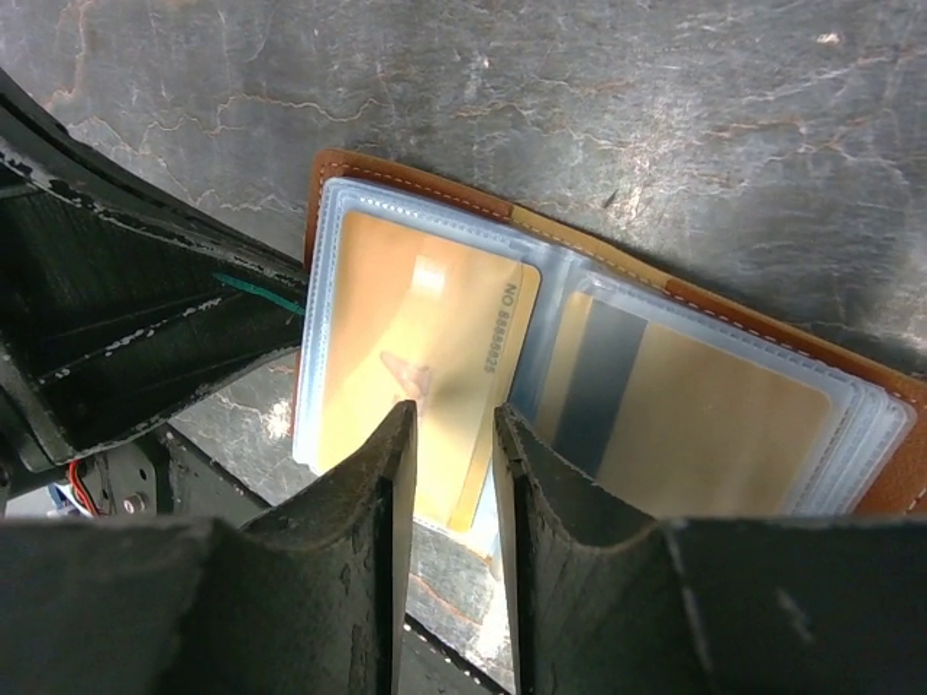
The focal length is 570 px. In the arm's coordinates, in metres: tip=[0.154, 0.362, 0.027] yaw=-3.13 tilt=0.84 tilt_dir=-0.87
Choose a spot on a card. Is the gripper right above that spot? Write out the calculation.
Card: pixel (422, 333)
Where the gripper would land: (453, 416)
Error right in the picture ≈ -0.008 m
Error up in the picture ≈ 0.022 m
Picture right, in the arm's axes = (cos(yaw), sin(yaw)) = (cos(-3.13), sin(-3.13)) = (-1.000, -0.012)
Picture up, in the arm's axes = (-sin(yaw), cos(yaw)) = (0.012, -1.000)
Move = error right * picture right + error up * picture up = -0.008 * (-1.000, -0.012) + 0.022 * (0.012, -1.000) = (0.008, -0.022) m
Target = tip + move = (0.154, 0.362) + (0.008, -0.022) = (0.162, 0.340) m
Length of the move = sqrt(0.008^2 + (-0.022)^2) = 0.023 m
Lined up (within 0.02 m)? 0.023 >= 0.02, so no
